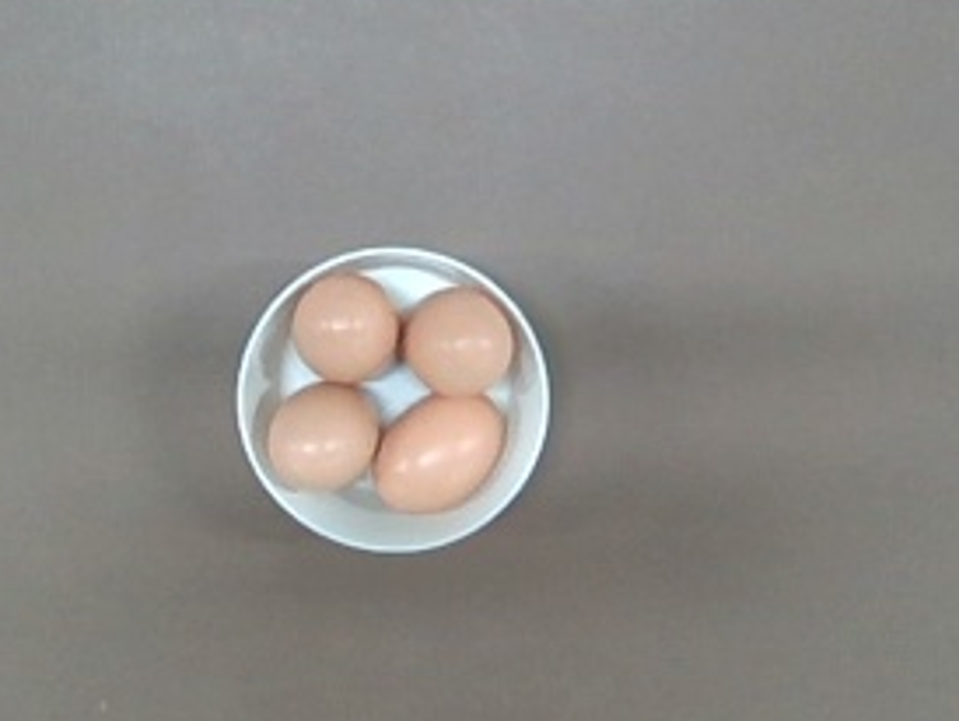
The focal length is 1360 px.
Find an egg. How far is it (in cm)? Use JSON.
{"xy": [446, 442], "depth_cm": 51.4}
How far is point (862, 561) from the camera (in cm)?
57.4
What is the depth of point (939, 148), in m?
0.549
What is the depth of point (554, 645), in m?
0.579
